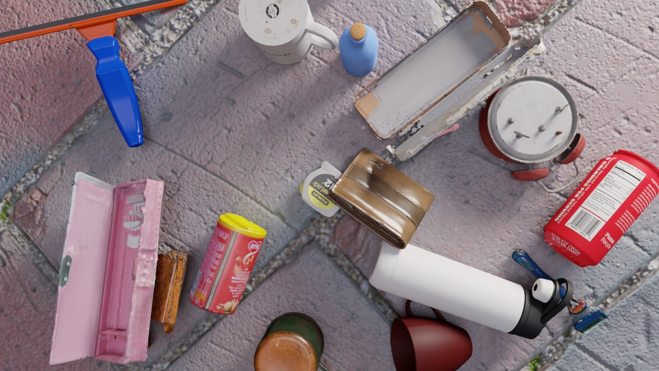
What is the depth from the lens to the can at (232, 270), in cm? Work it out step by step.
Edges: (245, 219), (208, 312)
True span parallel to the image plane: about 13.4 cm
Span in pixels = sqrt((245 - 208)^2 + (312 - 219)^2) = 100 px
Focal length: about 470 px
Depth = focal length * true span / span in pixels = 470 * 13.4 / 100 = 63.0 cm
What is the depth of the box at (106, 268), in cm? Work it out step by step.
Edges: (118, 184), (99, 359)
True span parallel to the image plane: about 22.0 cm
Span in pixels = sqrt((118 - 99)^2 + (359 - 184)^2) = 176 px
Depth = focal length * true span / span in pixels = 470 * 22.0 / 176 = 58.8 cm
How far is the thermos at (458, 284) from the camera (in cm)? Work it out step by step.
Edges: (374, 264), (566, 306)
True span parallel to the image plane: about 25.1 cm
Span in pixels = sqrt((566 - 374)^2 + (306 - 264)^2) = 197 px
Depth = focal length * true span / span in pixels = 470 * 25.1 / 197 = 59.9 cm
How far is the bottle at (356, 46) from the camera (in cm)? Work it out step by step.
Edges: (358, 22), (358, 76)
True span parallel to the image plane: about 6.7 cm
Span in pixels = 76 - 22 = 54 px
Depth = focal length * true span / span in pixels = 470 * 6.7 / 54 = 58.3 cm
